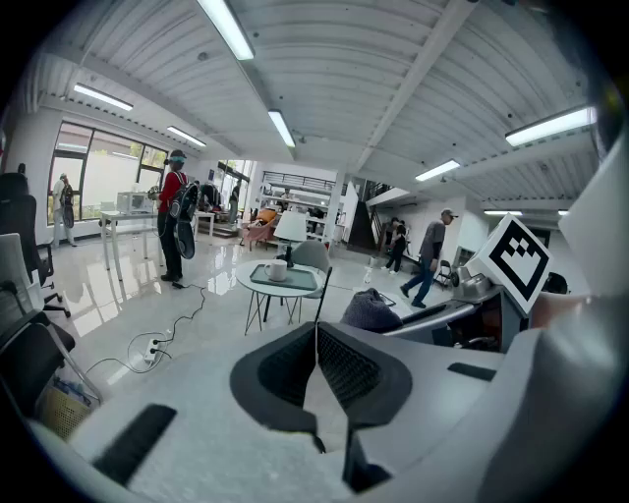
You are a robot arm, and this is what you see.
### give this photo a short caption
gripper's view of a busy open workspace

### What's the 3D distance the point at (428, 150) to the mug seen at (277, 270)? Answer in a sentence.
The Euclidean distance from the point at (428, 150) to the mug seen at (277, 270) measures 11.3 ft.

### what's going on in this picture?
a fisheye view from a gripper shows a bright, white-walled room with a few people standing or walking around, some tables and chairs, and cables on the shiny floor.

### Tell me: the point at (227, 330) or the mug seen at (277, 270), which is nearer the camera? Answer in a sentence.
Checking the point at (227, 330) against the mug seen at (277, 270), the one with less depth is the mug seen at (277, 270).

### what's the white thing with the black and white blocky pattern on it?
a square fiducial marker

